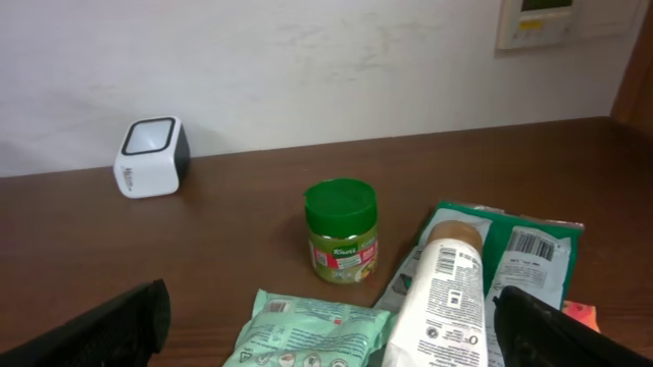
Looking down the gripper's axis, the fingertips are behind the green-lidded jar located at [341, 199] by 19.2 cm.
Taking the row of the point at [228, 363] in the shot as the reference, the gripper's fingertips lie above it.
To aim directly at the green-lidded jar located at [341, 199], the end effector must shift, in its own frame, down.
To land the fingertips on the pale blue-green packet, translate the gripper 1.6 cm left, 12.9 cm down and 10.3 cm forward.
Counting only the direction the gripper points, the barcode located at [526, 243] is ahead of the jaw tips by 18.2 cm.
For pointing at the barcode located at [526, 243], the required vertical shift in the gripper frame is down.
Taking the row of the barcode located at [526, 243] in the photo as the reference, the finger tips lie below it.
